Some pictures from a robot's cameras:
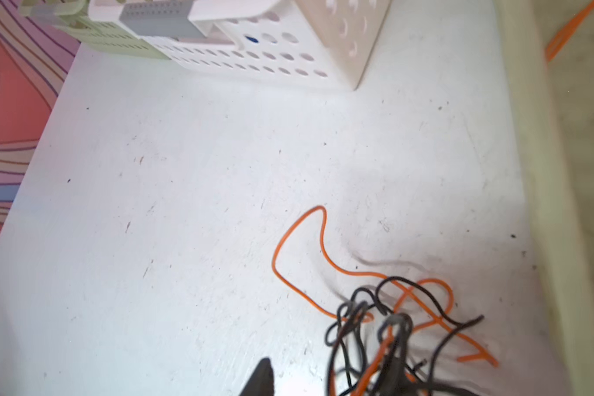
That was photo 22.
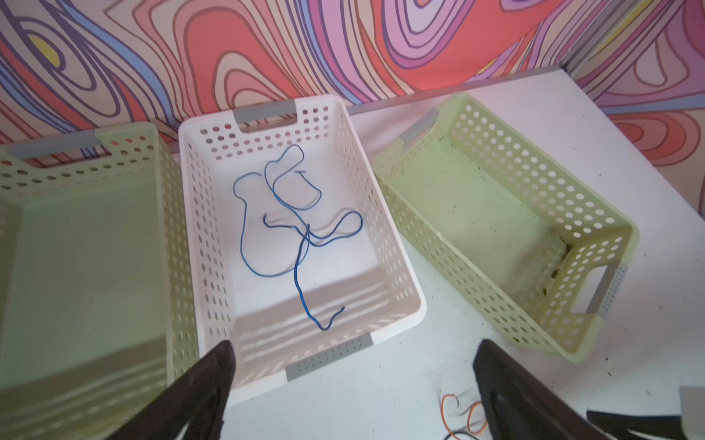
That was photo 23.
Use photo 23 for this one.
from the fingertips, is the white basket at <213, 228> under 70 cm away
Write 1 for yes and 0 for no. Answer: 1
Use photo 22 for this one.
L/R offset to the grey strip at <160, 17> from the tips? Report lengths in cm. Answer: Left by 8.6 cm
